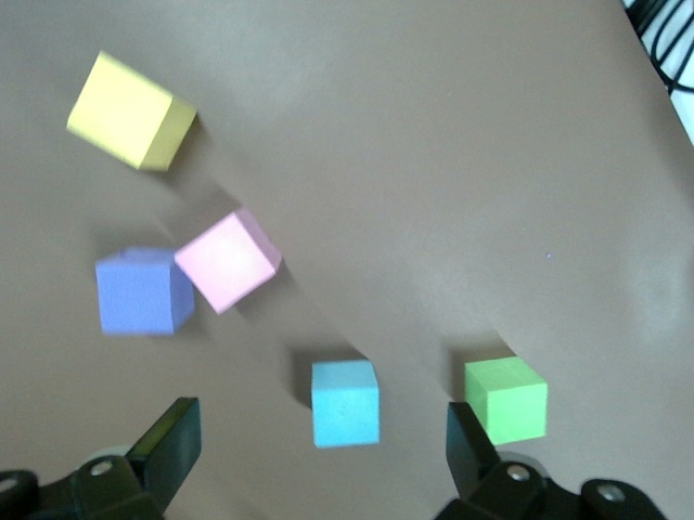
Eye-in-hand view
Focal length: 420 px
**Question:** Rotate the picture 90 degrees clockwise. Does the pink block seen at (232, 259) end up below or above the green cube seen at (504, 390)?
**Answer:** above

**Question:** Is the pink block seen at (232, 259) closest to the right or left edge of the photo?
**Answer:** left

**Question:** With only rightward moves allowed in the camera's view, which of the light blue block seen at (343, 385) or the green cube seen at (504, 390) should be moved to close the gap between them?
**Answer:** the light blue block

